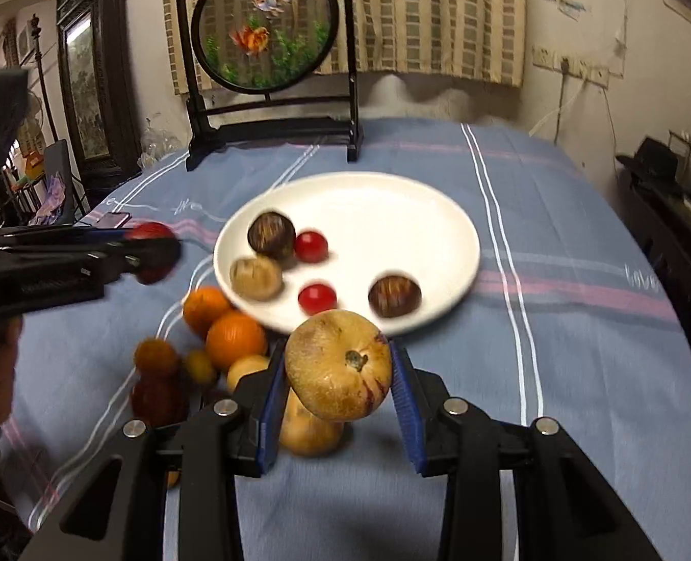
distance from the spot at pixel column 390, row 384 to the spot at pixel column 375, row 481 (meters)?
Answer: ~0.100m
distance from the spot at pixel column 175, row 343 to the spot at pixel column 569, row 134 (meters)?
Answer: ~1.348m
distance from the spot at pixel column 284, row 501 to the spot at pixel column 175, row 67 (meters)?
Answer: ~1.558m
